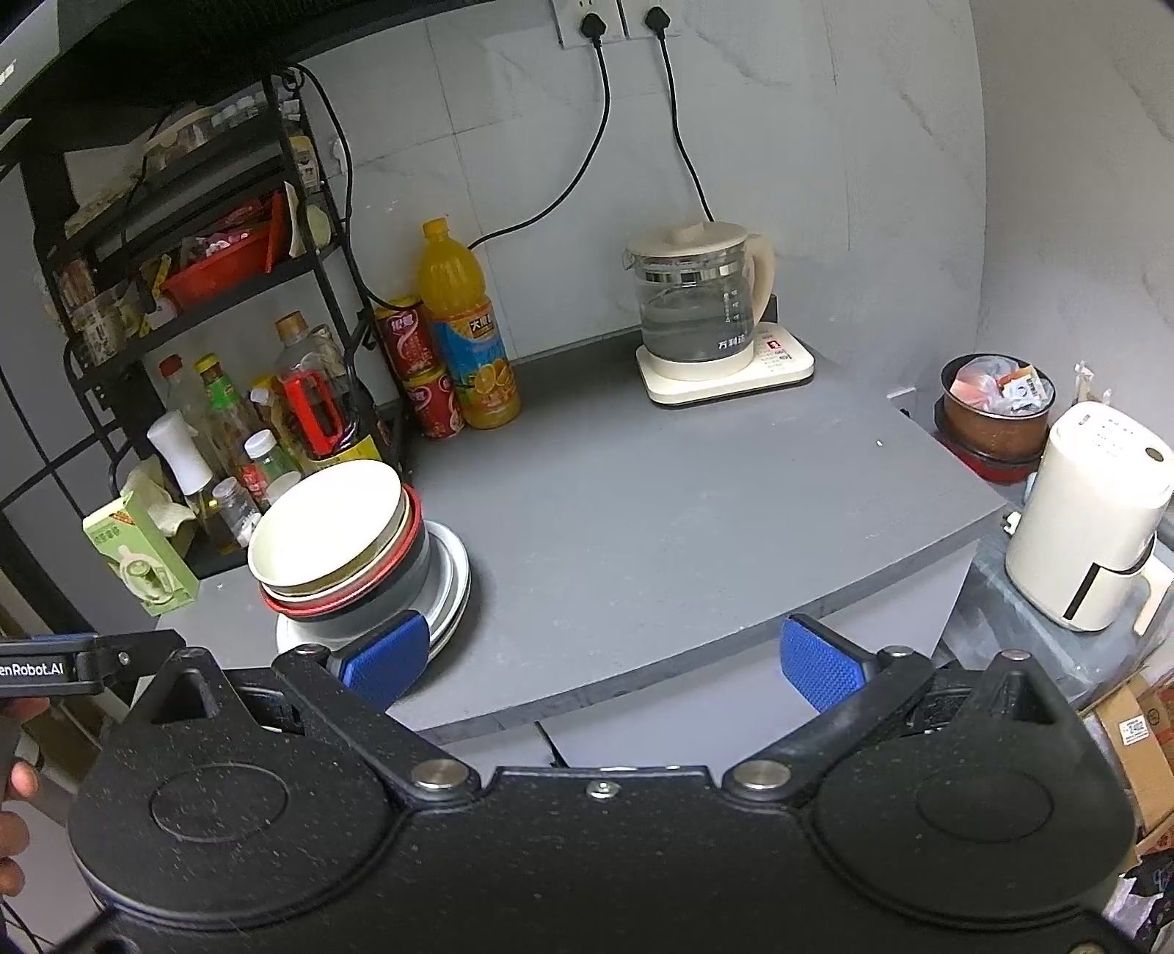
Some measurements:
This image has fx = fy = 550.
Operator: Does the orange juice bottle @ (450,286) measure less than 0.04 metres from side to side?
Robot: Nope
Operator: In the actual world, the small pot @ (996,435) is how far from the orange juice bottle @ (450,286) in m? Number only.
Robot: 0.851
